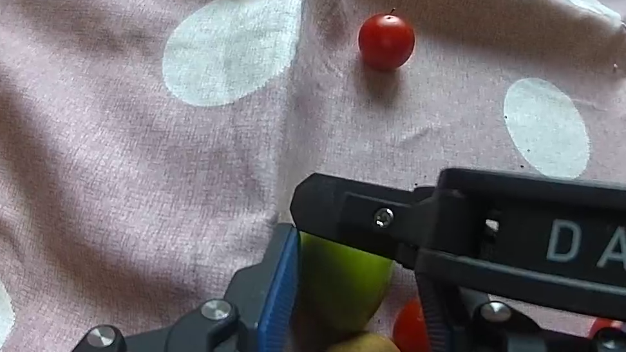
the red cherry tomato @ column 386, row 35 width across (centimetres) = 3
depth reading for the pink spotted cloth @ column 92, row 104 (centimetres) = 13
